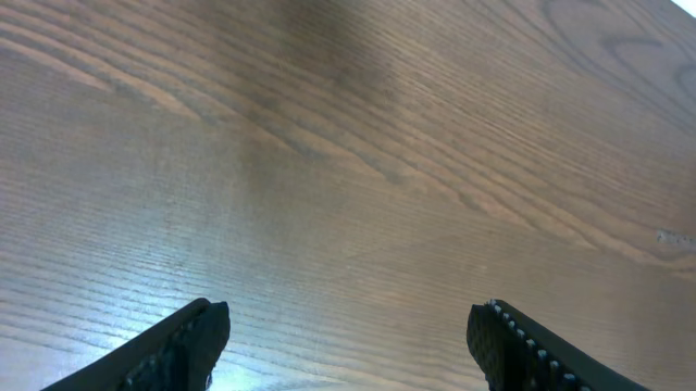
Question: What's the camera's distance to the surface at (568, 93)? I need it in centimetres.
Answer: 39.8

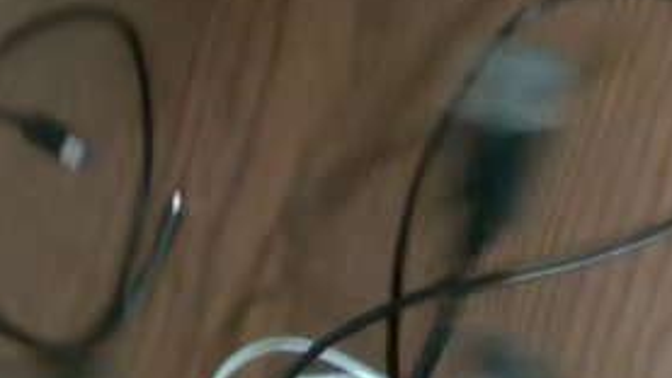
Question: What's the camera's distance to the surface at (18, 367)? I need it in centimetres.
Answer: 40.7

